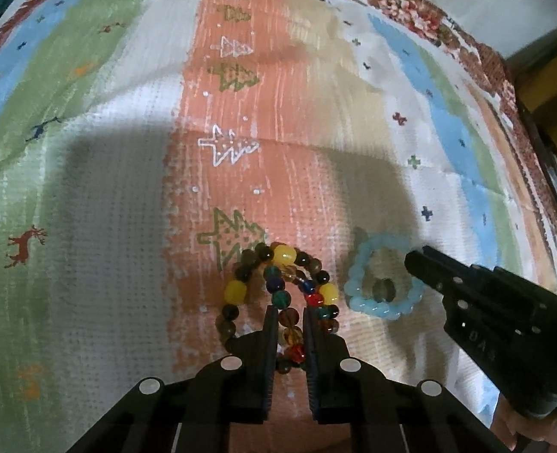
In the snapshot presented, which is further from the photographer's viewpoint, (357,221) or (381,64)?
(381,64)

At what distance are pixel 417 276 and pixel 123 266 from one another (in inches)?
7.46

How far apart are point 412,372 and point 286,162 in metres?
0.20

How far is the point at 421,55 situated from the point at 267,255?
0.57m

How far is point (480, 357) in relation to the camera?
84mm

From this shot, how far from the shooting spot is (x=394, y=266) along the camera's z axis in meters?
0.20

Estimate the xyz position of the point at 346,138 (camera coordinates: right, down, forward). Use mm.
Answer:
(60, -80, 224)

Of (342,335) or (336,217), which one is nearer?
(342,335)

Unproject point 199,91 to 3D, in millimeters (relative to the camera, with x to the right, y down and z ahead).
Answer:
(-60, -103, 174)

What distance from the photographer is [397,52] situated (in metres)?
0.36

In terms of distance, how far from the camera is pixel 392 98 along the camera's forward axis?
27.8 cm

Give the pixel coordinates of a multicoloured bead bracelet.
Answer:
(285, 293)

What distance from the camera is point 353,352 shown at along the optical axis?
16.1 centimetres

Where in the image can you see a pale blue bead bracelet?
(383, 280)

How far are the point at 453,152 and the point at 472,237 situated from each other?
0.396ft

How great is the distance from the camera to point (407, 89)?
1.011 feet

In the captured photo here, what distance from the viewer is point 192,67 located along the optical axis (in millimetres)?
180

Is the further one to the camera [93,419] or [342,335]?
[342,335]

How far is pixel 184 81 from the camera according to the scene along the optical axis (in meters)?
0.17
